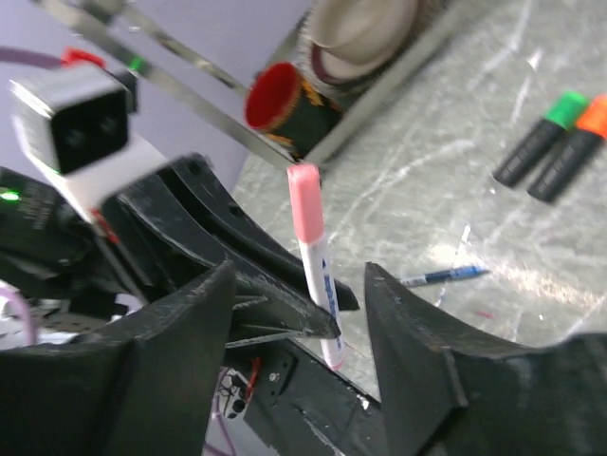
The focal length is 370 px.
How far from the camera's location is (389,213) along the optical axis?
1.569ft

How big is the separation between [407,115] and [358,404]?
37.4cm

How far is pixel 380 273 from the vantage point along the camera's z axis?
0.127 m

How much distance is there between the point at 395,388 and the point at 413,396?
1.6cm

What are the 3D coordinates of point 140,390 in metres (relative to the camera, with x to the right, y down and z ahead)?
(-0.032, 0.031, 0.070)

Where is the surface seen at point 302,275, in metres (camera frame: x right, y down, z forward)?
(-0.004, 0.025, 0.188)

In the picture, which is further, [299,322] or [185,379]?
[299,322]

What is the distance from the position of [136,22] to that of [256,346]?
497mm

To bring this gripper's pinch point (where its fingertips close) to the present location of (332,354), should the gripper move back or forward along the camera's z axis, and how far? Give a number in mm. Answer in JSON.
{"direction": "forward", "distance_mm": 42}

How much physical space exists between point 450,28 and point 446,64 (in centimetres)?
4.5

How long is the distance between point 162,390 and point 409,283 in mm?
366

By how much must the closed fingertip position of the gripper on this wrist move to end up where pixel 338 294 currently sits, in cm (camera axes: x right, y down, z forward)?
(1.9, 1.6, 4.2)

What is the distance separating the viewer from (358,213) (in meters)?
0.514

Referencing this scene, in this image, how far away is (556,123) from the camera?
35.9 centimetres

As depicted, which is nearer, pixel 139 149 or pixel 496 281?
pixel 139 149

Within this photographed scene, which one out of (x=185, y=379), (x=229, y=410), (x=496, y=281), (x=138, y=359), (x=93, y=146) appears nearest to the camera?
(x=138, y=359)

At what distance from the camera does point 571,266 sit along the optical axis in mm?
323

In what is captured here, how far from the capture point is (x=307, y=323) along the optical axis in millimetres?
179

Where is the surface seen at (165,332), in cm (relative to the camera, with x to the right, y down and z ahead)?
(-3.2, 2.3, 8.2)

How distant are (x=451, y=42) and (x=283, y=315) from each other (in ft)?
1.590

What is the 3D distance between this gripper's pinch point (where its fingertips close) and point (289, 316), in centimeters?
4.4

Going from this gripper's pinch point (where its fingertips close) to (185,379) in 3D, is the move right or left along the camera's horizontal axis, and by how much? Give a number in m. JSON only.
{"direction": "left", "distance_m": 0.026}

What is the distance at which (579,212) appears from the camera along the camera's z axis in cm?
33.3

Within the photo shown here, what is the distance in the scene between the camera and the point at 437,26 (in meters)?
0.483

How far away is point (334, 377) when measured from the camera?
445mm

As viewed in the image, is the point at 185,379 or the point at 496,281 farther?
the point at 496,281

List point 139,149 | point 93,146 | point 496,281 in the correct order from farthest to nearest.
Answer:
point 496,281
point 139,149
point 93,146
